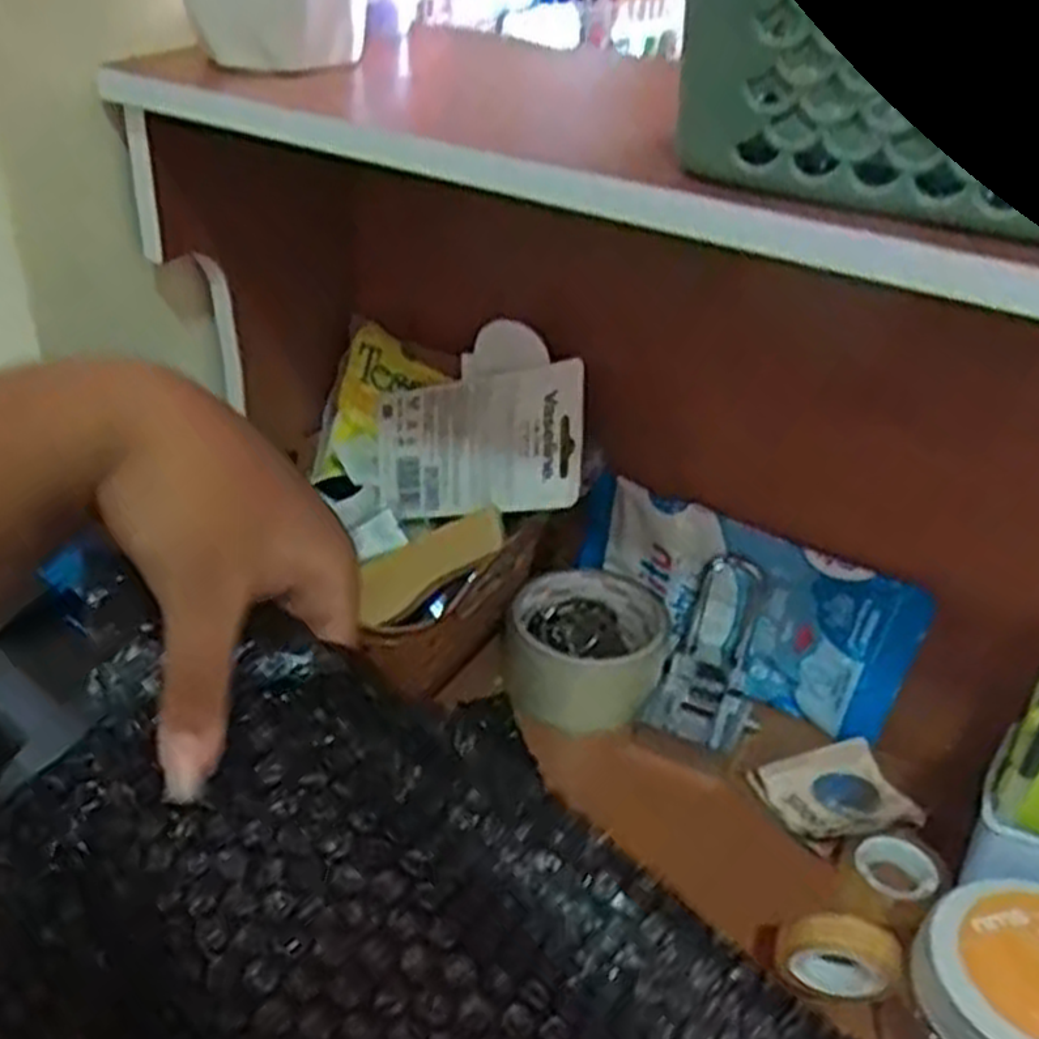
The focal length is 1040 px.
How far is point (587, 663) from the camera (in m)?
0.55
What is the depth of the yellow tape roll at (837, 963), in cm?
42.0
